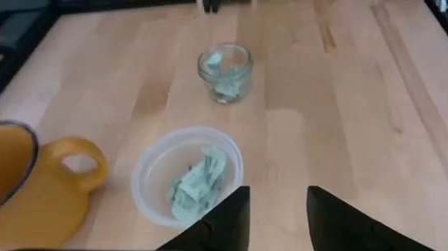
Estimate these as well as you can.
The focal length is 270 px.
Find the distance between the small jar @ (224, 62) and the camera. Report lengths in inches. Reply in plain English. Measured from the camera, the small jar @ (224, 62) is 14.2 in away.
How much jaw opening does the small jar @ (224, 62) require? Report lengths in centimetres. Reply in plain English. Width-wise, the small jar @ (224, 62) comes in at 6.7 cm.
